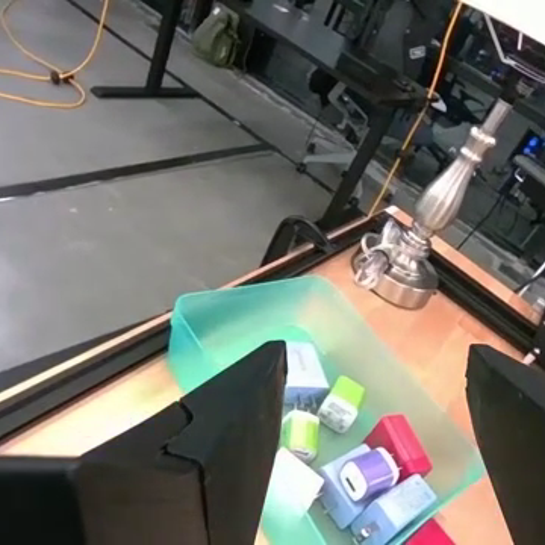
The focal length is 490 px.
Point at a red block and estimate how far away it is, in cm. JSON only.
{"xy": [392, 436], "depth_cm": 42.6}
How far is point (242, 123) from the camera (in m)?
3.130
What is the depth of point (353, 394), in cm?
46.4
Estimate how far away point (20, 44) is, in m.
2.592
